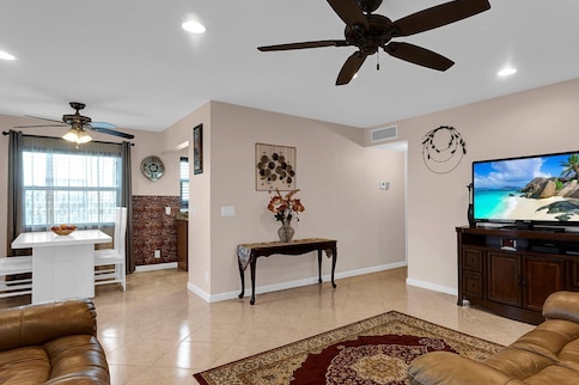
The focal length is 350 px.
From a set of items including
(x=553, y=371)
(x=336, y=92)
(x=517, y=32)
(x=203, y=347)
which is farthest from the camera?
(x=336, y=92)

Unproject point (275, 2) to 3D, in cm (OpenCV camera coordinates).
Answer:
(-8, -122, 232)

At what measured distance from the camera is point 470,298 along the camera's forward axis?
382 cm

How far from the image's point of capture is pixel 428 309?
388 cm

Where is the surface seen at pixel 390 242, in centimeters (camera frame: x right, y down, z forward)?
(187, 91, 624)

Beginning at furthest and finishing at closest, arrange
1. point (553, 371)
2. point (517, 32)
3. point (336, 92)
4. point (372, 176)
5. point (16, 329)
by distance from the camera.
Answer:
point (372, 176), point (336, 92), point (517, 32), point (16, 329), point (553, 371)

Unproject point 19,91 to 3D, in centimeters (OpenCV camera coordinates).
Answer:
(-304, -115, 441)

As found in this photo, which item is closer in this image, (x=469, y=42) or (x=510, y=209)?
(x=469, y=42)

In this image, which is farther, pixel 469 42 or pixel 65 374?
pixel 469 42

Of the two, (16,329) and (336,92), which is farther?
(336,92)

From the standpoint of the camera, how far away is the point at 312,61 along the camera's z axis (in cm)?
323

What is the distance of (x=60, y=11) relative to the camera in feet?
8.46

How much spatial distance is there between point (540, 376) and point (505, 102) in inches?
138

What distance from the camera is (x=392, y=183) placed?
6.32 metres

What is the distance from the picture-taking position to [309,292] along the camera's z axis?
4761 millimetres

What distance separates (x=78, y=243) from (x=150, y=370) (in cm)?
245

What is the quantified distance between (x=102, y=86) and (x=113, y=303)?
2.59 m

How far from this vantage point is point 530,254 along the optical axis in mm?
3291

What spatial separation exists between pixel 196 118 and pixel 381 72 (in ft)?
8.73

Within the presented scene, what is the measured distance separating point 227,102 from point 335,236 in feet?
8.35

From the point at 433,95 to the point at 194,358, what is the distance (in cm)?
373

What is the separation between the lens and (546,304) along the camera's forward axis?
2.11 m

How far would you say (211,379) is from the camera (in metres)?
2.52
